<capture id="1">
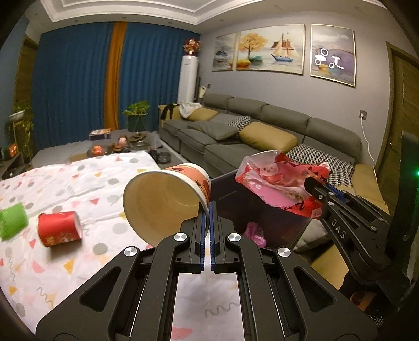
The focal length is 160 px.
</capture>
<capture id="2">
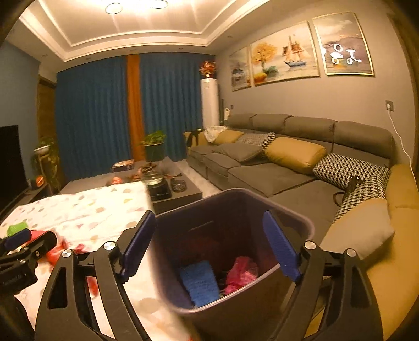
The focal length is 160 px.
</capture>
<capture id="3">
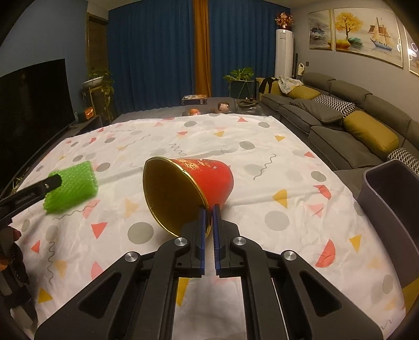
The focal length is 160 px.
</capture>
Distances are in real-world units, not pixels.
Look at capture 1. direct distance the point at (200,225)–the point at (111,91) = 10.9 feet
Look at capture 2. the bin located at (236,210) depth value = 1.2 feet
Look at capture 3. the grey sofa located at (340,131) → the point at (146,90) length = 10.4 feet
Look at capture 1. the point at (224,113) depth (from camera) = 8.1 feet
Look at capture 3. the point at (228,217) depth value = 0.6 feet
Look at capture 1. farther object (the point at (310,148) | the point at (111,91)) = the point at (111,91)
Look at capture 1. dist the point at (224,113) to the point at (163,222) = 8.3 feet
